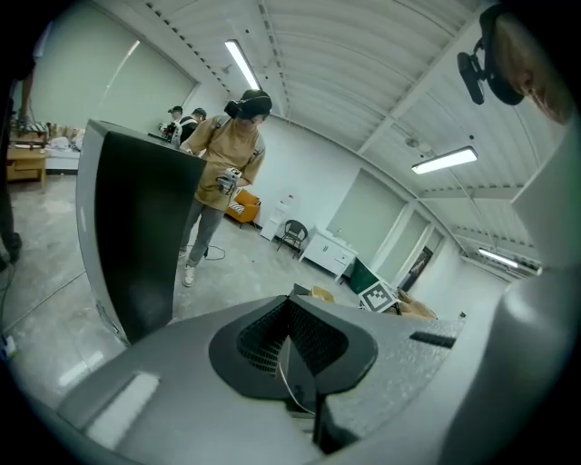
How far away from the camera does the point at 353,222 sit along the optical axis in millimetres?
3167

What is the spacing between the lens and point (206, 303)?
3.272 ft

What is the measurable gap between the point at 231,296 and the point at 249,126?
4.771 feet

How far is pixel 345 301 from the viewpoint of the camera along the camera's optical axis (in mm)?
2275

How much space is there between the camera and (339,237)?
3.257 meters

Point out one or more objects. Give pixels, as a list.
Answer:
- large black board (136,244)

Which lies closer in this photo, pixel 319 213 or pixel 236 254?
pixel 236 254

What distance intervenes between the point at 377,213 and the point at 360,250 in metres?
1.010

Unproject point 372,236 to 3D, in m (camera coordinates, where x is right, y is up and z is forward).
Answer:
(2.142, -0.189, 3.176)

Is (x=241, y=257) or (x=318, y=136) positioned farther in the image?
(x=318, y=136)

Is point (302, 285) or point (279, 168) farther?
point (279, 168)

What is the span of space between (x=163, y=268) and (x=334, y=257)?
283.3 cm

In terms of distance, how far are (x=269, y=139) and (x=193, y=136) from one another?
2805 mm

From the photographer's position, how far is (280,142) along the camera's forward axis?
2.997 metres

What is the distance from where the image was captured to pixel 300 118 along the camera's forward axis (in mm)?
2690

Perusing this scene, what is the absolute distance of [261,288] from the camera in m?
1.584

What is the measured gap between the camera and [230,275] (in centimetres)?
148.7

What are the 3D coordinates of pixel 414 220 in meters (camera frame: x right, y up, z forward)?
(3.395, 0.242, 2.935)
